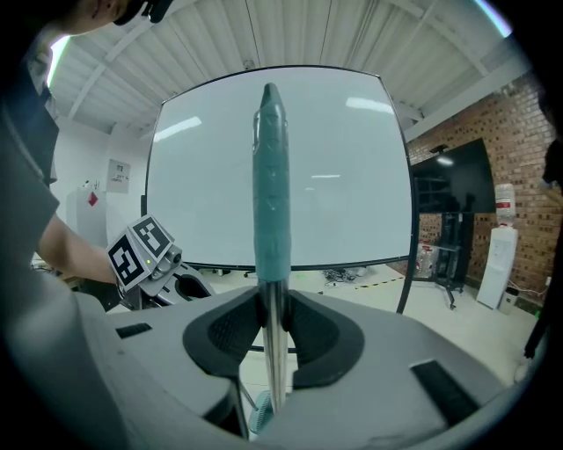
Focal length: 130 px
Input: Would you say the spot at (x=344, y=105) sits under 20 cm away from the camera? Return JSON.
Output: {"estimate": false}
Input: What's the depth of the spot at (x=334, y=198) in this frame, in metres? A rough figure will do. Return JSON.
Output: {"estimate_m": 0.38}
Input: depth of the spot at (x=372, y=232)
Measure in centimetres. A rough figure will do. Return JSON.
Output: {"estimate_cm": 38}
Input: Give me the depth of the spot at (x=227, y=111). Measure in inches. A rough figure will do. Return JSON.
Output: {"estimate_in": 15}
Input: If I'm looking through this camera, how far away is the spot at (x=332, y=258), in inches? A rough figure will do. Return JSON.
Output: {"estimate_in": 16}
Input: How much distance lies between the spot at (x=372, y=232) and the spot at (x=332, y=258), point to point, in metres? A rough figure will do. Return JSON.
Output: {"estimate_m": 0.16}
